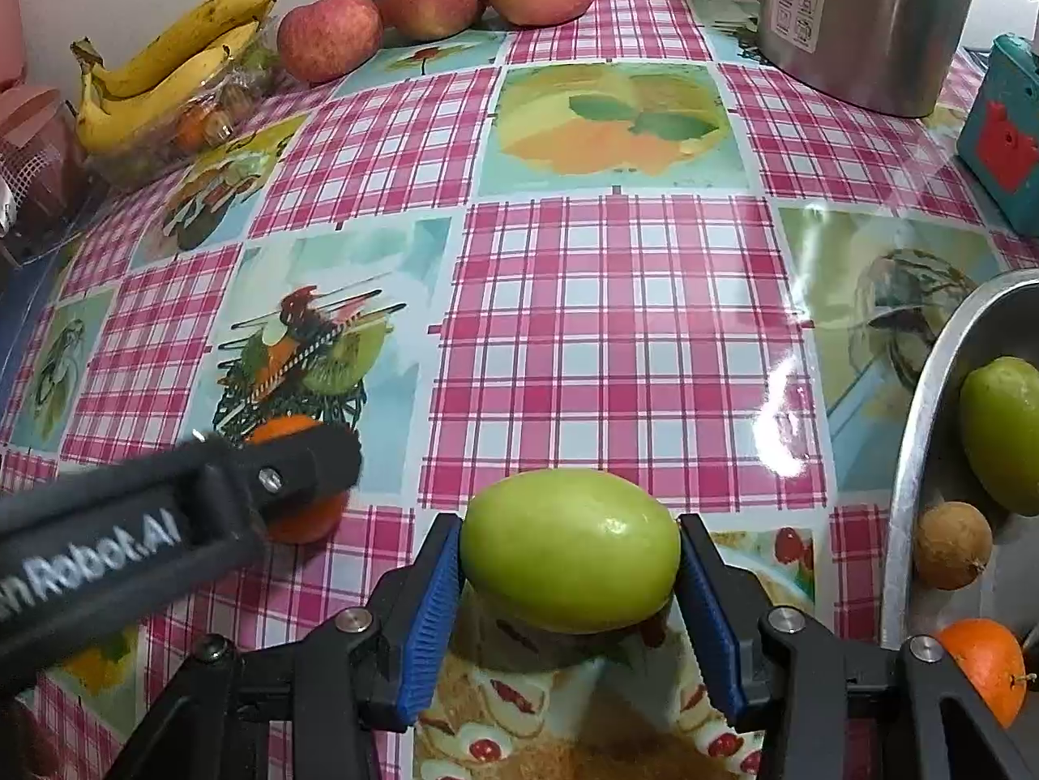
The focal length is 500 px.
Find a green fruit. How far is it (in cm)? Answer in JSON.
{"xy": [570, 551], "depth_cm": 9.8}
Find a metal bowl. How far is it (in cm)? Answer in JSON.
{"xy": [931, 408], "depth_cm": 10.5}
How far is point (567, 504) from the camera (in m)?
0.103
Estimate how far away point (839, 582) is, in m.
0.120
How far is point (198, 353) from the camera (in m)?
0.184
